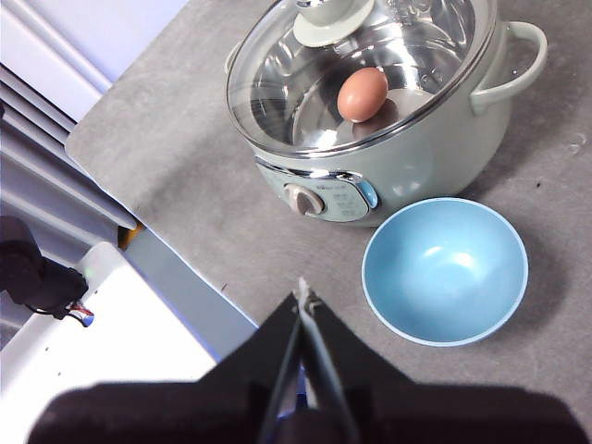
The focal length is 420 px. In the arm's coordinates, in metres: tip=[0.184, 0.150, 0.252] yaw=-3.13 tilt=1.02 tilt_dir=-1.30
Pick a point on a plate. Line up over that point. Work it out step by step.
Plate: pixel (444, 270)
Where the gripper would land: (422, 424)
Error right in the image ≈ 0.039 m
Error up in the image ≈ 0.117 m
Image right, in the arm's axes = (cos(yaw), sin(yaw)) = (cos(-3.13), sin(-3.13)) = (-1.000, -0.012)
Image up, in the arm's axes = (-sin(yaw), cos(yaw)) = (0.012, -1.000)
Move = error right * image right + error up * image up = 0.039 * (-1.000, -0.012) + 0.117 * (0.012, -1.000) = (-0.038, -0.117) m
New position = tip + move = (0.184, 0.150) + (-0.038, -0.117) = (0.146, 0.033) m
Length of the move = sqrt((-0.038)^2 + (-0.117)^2) = 0.123 m
Lined up already (within 0.02 m)? 0.123 >= 0.02, so no
